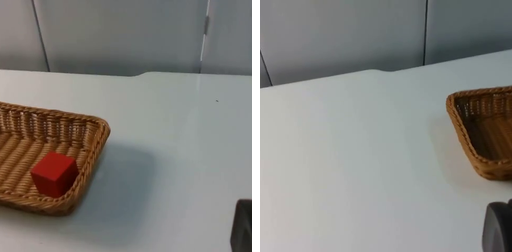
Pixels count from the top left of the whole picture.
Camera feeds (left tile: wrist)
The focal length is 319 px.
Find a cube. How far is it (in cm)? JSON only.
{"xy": [54, 173], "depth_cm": 47.3}
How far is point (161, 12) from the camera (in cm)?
73.3
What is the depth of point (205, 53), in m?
0.790
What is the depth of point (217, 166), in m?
0.570
